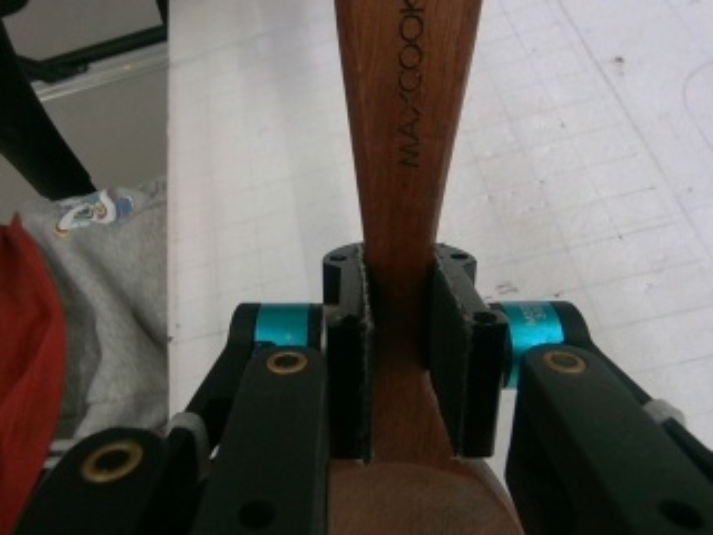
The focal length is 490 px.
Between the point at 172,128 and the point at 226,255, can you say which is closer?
the point at 226,255

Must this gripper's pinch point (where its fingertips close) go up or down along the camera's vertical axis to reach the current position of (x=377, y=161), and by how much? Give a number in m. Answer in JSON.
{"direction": "up", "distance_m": 0.024}

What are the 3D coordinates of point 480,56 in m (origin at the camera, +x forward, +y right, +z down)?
(0.275, 0.070, -0.119)

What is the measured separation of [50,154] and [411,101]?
542 millimetres

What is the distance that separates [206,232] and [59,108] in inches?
51.48

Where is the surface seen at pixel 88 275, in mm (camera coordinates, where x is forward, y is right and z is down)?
(332, -188, 5)

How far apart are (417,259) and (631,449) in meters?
0.047

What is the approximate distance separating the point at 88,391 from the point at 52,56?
1407mm

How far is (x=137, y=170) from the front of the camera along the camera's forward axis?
1.122 m

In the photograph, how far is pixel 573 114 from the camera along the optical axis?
24.5 cm

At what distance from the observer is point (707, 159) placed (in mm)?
221

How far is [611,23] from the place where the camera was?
26.7cm

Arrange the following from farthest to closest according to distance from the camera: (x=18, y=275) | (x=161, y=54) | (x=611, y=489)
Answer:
(x=161, y=54), (x=18, y=275), (x=611, y=489)

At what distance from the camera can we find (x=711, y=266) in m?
0.200

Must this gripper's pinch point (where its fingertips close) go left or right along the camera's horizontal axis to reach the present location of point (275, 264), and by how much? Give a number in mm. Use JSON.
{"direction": "left", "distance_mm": 47}

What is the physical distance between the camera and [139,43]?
128.5 cm

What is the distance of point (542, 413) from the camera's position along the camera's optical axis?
0.062 metres

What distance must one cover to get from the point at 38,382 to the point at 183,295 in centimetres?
12.4

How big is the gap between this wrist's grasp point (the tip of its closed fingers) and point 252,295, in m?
0.139

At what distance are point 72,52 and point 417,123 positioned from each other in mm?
1596

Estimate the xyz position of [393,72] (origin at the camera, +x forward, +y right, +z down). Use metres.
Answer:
(0.074, 0.006, -0.030)

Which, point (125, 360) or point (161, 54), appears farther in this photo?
point (161, 54)

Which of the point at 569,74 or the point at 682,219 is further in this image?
the point at 569,74

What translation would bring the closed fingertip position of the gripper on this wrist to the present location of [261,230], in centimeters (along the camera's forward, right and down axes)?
(13.9, -5.6, -2.6)

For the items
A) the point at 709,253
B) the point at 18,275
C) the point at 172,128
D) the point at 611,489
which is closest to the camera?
the point at 611,489

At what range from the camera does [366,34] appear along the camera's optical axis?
0.073m

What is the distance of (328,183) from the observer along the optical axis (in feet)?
0.838
